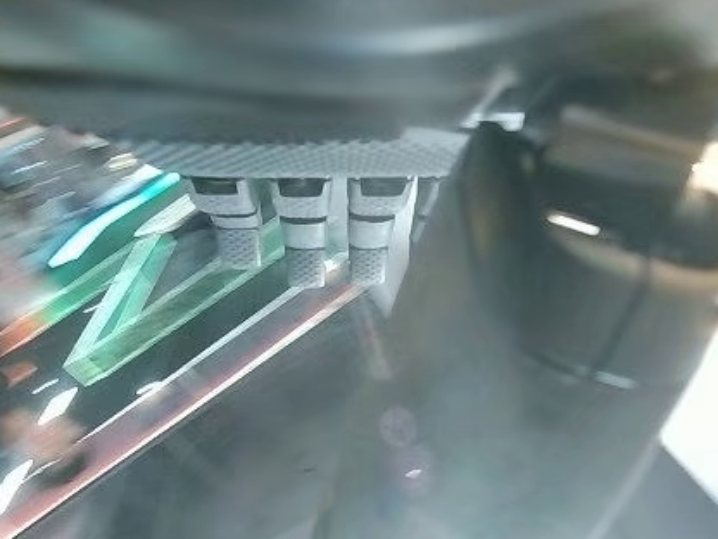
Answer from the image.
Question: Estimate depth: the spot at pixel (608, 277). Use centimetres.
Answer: Maybe 5.3cm.

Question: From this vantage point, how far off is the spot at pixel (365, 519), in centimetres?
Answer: 7.3cm.

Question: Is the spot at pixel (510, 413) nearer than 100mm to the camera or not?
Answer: yes

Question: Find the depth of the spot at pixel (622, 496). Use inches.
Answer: The camera is 2.7in from the spot at pixel (622, 496).

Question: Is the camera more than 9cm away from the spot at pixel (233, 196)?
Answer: yes

